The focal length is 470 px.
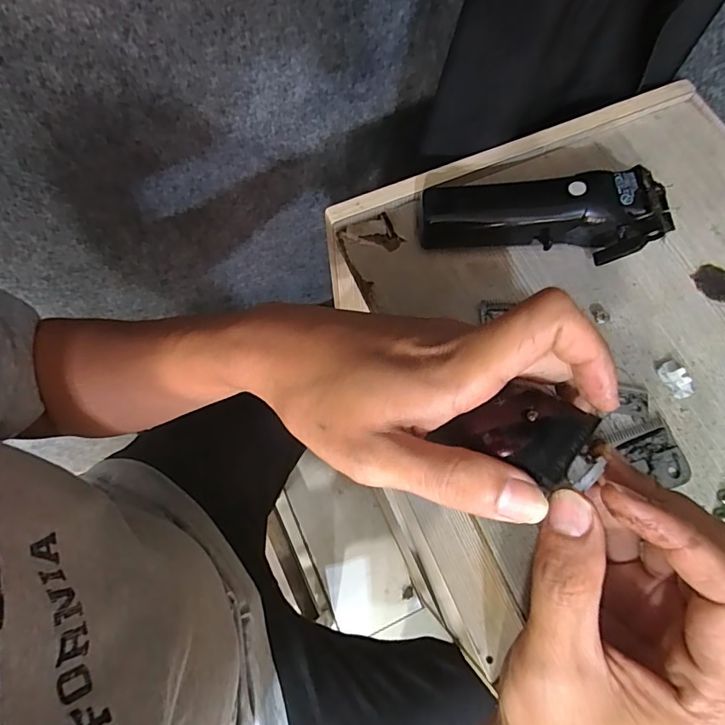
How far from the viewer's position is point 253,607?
19.71 inches

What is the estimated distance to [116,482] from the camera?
0.538m

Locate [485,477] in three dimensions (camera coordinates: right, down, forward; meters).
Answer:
(0.045, 0.042, 0.173)

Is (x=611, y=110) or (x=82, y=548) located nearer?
(x=82, y=548)

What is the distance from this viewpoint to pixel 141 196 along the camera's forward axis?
488mm

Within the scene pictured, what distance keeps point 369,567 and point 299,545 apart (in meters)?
0.167

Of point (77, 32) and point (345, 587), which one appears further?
point (345, 587)

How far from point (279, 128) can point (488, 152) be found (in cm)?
25.1

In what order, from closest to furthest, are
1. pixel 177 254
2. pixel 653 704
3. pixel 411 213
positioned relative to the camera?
pixel 653 704 < pixel 411 213 < pixel 177 254

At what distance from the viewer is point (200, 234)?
1.891 feet

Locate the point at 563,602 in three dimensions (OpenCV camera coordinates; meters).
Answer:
(0.072, 0.086, 0.170)

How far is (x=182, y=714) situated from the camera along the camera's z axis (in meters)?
0.332

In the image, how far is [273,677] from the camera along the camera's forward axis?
0.495 m

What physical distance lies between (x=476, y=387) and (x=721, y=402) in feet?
0.685

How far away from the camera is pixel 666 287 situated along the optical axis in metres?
0.311

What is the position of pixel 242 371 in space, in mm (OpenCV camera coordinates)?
(-57, 4, 224)

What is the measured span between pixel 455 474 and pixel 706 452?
0.651ft

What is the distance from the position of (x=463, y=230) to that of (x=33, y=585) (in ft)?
1.034

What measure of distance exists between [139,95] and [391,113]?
10.66 inches

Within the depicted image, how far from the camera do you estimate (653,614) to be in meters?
0.194

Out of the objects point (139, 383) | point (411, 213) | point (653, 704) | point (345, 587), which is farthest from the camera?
point (345, 587)

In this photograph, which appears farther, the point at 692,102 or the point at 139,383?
the point at 692,102

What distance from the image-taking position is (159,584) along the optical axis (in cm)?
36.1
